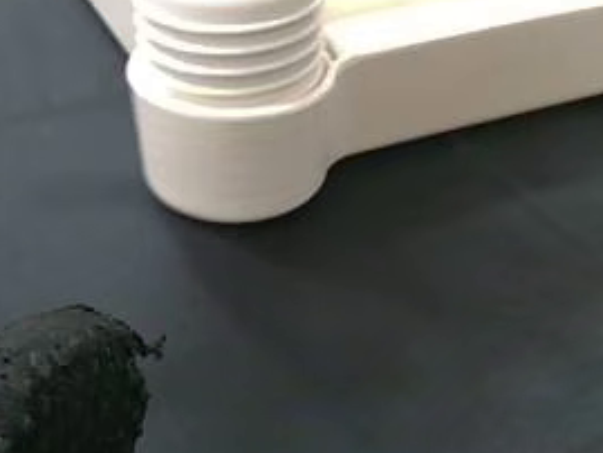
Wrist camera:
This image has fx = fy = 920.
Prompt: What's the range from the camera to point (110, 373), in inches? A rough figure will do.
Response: 4 in

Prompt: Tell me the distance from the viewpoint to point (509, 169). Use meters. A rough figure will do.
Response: 0.25 m

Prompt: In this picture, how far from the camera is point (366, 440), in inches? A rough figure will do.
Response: 7 in

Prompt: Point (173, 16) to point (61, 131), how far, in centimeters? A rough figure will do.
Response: 7 cm

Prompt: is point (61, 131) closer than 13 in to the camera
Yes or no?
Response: Yes

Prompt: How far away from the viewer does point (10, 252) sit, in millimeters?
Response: 211 mm

